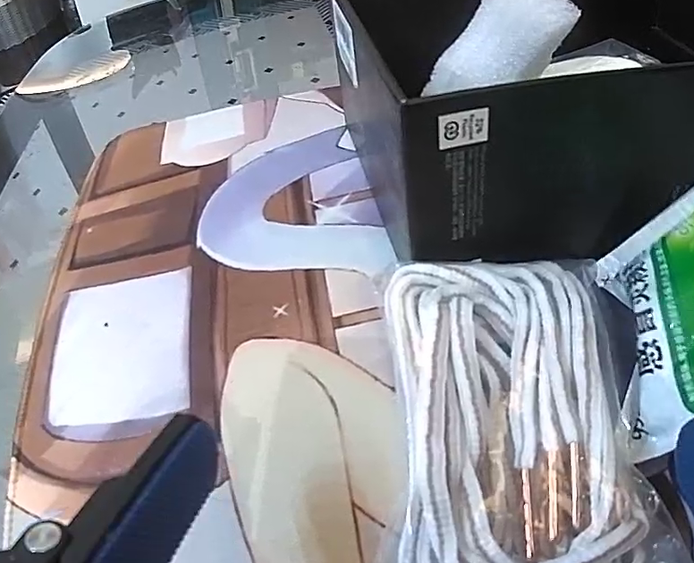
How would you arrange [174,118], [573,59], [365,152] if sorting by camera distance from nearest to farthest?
[365,152] < [573,59] < [174,118]

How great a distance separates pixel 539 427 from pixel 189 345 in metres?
0.115

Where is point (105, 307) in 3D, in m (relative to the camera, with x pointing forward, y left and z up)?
(0.196, 0.093, -0.011)

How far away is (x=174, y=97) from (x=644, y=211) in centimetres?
27.5

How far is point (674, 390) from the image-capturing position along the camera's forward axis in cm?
11.4

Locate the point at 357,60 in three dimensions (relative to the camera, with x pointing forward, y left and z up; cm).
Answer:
(16.2, -0.2, 6.9)

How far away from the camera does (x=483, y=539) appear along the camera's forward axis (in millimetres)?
105

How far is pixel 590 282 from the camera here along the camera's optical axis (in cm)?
15.0

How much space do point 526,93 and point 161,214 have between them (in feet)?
0.541

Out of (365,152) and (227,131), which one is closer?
(365,152)

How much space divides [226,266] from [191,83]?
183mm

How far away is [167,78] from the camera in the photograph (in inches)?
13.42

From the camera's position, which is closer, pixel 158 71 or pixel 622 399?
pixel 622 399

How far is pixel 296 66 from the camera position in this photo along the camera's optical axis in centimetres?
32.4

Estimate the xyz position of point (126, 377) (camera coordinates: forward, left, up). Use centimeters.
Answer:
(17.3, 7.5, -3.2)

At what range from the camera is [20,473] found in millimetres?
152

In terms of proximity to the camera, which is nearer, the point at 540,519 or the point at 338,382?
the point at 540,519

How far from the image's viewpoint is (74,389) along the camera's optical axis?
17.2 centimetres

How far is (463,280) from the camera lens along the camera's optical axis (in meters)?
0.147

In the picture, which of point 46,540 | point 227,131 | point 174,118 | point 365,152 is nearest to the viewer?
point 46,540

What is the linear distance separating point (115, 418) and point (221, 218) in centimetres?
9.3

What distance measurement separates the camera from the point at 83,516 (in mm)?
76

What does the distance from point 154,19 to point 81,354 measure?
0.383 m
